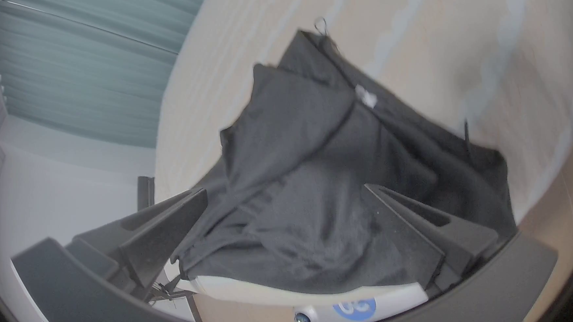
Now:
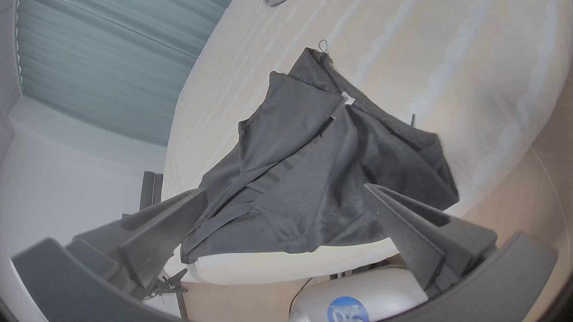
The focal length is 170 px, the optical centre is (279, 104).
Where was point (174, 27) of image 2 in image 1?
[153, 24]
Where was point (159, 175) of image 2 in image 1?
[152, 180]
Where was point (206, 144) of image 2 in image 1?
[191, 151]
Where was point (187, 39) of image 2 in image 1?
[170, 36]
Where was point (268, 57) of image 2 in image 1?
[251, 46]
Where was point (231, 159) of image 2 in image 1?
[217, 172]
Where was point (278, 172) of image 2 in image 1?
[273, 191]
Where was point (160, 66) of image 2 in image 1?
[142, 66]
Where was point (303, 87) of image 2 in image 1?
[299, 82]
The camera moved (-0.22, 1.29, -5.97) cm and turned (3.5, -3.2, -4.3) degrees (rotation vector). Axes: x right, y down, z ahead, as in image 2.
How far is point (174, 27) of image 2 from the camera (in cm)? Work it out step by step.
Match in image 1: (153, 24)
Lens distortion: too large to triangulate
Depth ≈ 138.8 cm
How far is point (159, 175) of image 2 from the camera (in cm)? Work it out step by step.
Match in image 1: (152, 180)
Lens distortion: too large to triangulate
Depth ≈ 200.9 cm
